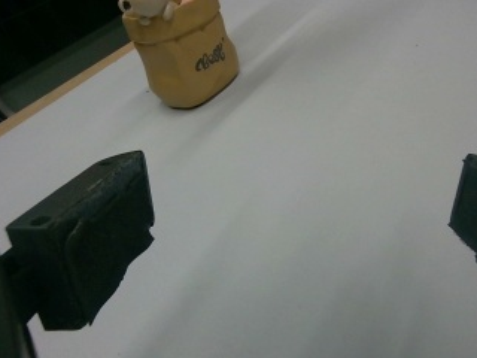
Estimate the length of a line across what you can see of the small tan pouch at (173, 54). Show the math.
True size ≈ 7.4 cm
Opposite edges: (144, 65), (227, 35)
Apparent size = √((227 − 144)² + (65 − 35)²) = 88 px
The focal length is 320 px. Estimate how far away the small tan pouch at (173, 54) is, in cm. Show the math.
Depth = focal length × true size ÷ apparent size = 320 × 7.4 ÷ 88 = 26.9 cm
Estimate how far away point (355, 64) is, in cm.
27.5
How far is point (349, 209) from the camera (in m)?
0.173
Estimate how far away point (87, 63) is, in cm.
153.5
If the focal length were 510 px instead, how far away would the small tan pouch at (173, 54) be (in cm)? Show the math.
Depth = focal length × true size ÷ apparent size = 510 × 7.4 ÷ 88 = 42.9 cm
